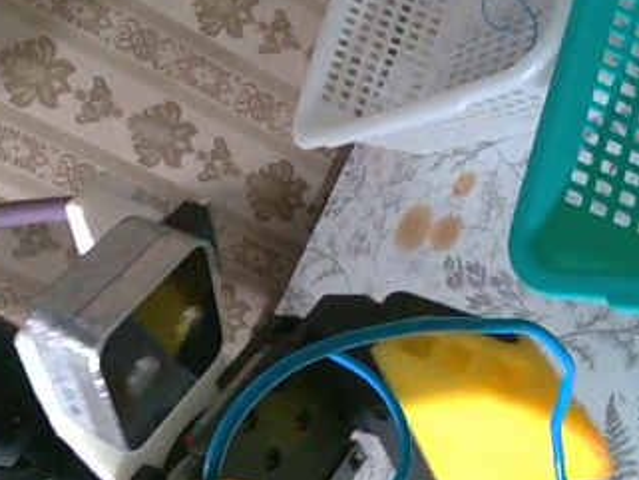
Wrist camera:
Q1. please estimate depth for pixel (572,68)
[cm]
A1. 39.7 cm

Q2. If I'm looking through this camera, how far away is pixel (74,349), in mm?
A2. 165 mm

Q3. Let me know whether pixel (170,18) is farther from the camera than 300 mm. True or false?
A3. true

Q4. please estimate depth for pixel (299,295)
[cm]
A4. 73.0 cm

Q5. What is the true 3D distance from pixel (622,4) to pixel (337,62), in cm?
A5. 26.9 cm

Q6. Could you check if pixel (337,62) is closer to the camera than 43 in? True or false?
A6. true

